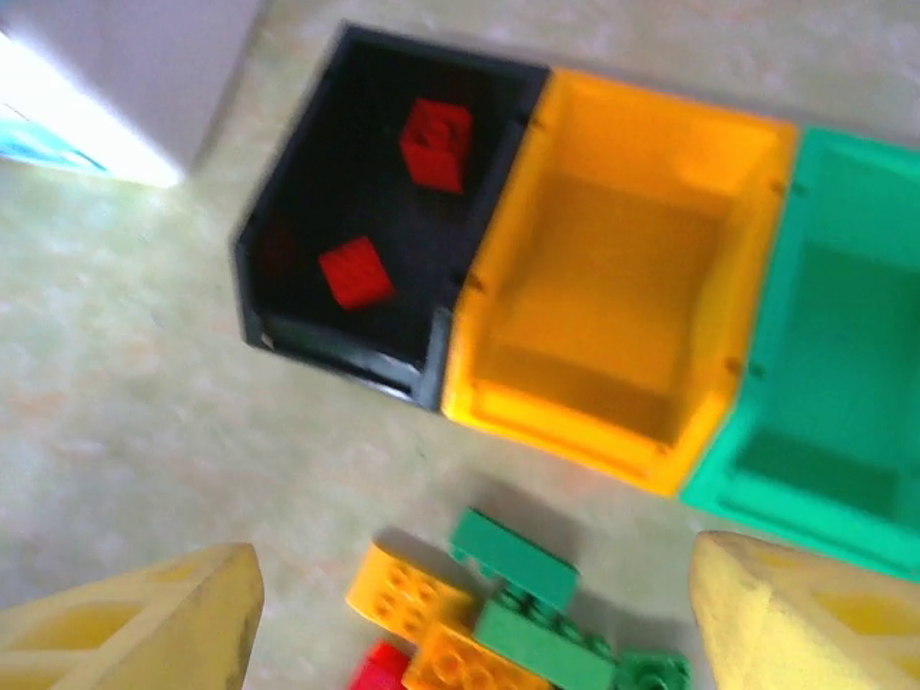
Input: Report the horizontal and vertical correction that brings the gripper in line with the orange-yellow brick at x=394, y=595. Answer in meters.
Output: 0.037 metres left; 0.159 metres down
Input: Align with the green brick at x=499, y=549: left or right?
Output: right
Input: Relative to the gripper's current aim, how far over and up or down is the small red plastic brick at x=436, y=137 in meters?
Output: 0.018 metres left; 0.046 metres up
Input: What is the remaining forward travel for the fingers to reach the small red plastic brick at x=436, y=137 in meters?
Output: approx. 0.277 metres
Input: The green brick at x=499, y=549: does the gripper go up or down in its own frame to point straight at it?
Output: down
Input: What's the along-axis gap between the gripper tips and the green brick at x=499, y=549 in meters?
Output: approx. 0.135 metres
